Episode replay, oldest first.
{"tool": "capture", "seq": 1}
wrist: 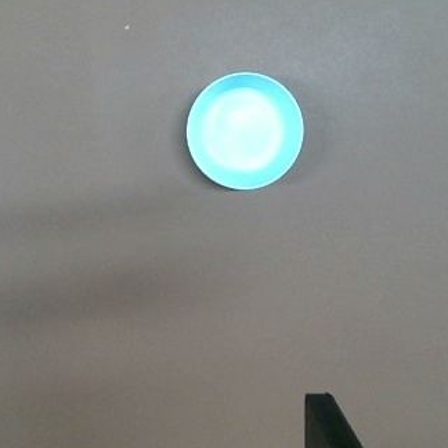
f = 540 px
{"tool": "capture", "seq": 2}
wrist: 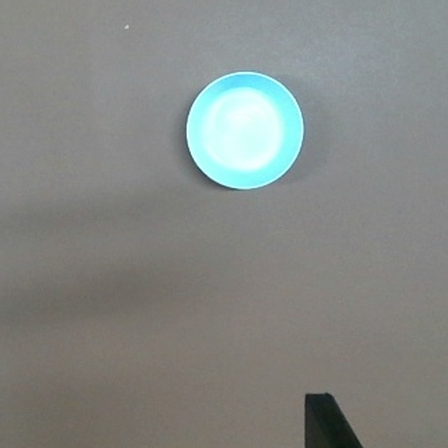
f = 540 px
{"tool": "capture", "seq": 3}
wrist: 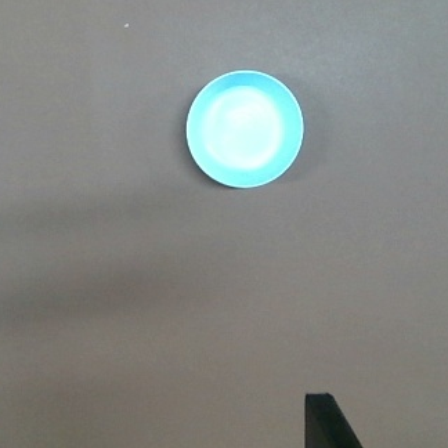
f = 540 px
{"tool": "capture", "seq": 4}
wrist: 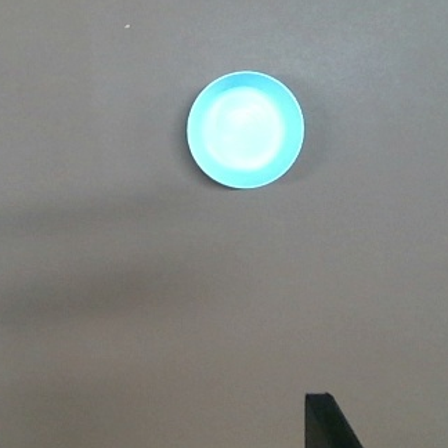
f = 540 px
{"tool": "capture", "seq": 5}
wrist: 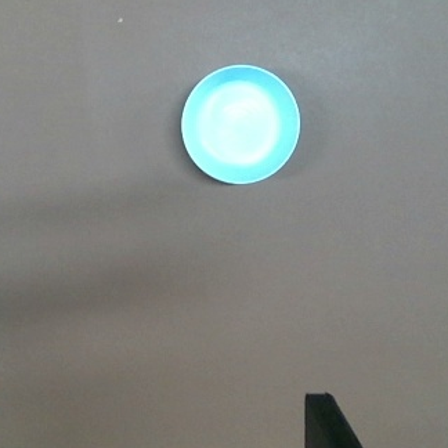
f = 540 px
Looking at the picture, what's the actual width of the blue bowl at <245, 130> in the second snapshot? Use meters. The blue bowl at <245, 130> in the second snapshot: about 0.126m.
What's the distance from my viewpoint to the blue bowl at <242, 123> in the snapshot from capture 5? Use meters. It's roughly 0.581m from the lens.
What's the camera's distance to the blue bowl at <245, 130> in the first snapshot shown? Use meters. It's 0.589m away.
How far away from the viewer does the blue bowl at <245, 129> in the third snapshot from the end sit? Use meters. Looks like 0.588m.
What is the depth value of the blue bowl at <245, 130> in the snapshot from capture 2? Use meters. The camera is 0.589m from the blue bowl at <245, 130> in the snapshot from capture 2.
